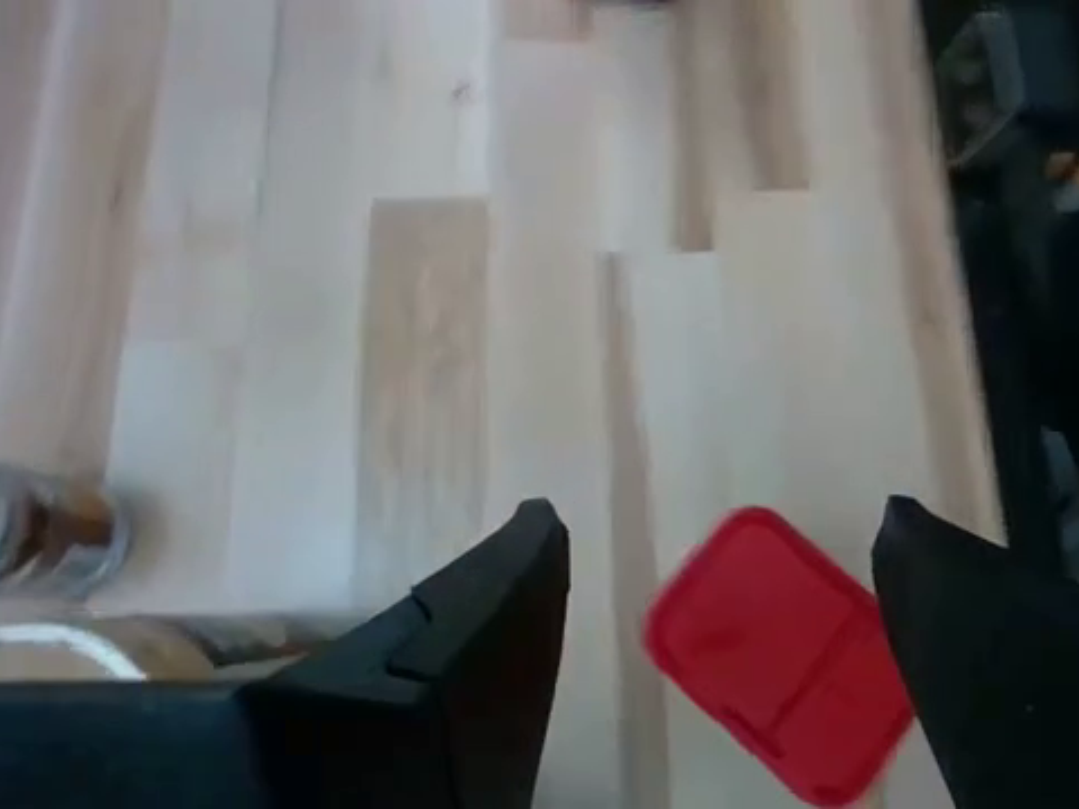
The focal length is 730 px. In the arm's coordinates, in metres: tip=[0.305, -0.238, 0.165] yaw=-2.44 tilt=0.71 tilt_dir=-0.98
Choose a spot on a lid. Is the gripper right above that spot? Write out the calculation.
Lid: pixel (767, 641)
Going straight down, the gripper lands at: (638, 622)
Gap right in the picture ~ 0.025 m
Gap up in the picture ~ -0.011 m
Picture right, in the arm's axes = (cos(yaw), sin(yaw)) = (cos(-2.44), sin(-2.44)) = (-0.764, -0.645)
Picture up, in the arm's axes = (-sin(yaw), cos(yaw)) = (0.645, -0.764)
Move = gap right * picture right + gap up * picture up = 0.025 * (-0.764, -0.645) + (-0.011) * (0.645, -0.764) = (-0.026, -0.008) m
New position = tip + move = (0.305, -0.238) + (-0.026, -0.008) = (0.279, -0.246) m
Length of the move = sqrt((-0.026)**2 + (-0.008)**2) = 0.027 m
Lined up (within 0.02 m)? 0.027 >= 0.02, so no
